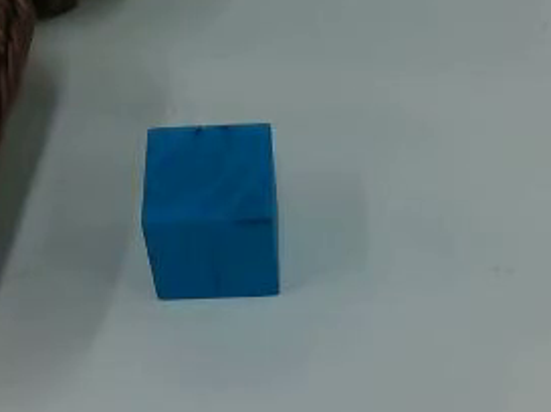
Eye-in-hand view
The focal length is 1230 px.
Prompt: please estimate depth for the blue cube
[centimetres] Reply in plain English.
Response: Depth: 45.2 cm.

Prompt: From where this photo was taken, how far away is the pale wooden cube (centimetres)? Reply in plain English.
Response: I don't see a pale wooden cube.

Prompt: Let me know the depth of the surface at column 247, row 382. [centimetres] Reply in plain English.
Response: Somewhere near 45.9 cm.

